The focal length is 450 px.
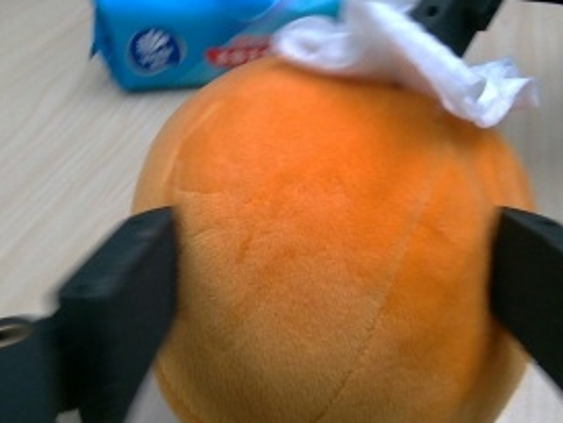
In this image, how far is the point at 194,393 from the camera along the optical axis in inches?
3.44

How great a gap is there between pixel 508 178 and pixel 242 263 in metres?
0.06

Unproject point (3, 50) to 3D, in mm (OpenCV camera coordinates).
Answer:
(-225, -130, 365)

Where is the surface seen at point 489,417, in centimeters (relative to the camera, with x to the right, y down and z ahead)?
(4.3, 4.2, 9.1)

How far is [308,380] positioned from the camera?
0.08 metres

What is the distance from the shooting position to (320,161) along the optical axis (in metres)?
0.09

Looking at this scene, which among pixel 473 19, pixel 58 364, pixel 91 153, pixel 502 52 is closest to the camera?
pixel 58 364

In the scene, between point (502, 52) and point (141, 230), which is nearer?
point (141, 230)

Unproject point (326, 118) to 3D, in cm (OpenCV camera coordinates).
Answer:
(1.1, -2.1, 10.3)

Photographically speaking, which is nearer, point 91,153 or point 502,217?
point 502,217

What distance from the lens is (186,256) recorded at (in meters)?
0.09

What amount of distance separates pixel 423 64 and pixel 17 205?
0.23m

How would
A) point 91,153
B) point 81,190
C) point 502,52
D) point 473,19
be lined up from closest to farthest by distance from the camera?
1. point 473,19
2. point 81,190
3. point 91,153
4. point 502,52

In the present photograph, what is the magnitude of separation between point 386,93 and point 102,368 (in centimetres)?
8.2

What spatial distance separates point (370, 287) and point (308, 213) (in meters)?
0.02

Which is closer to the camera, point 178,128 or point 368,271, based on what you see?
point 368,271

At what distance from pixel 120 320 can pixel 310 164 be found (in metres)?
0.04

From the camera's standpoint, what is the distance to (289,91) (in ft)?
0.32

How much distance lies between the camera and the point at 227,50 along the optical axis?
285 mm

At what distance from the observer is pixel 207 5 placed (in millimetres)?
270

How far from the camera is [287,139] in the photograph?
89 millimetres

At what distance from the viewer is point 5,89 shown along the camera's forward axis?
1.054ft

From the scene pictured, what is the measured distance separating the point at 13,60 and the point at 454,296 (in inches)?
15.13
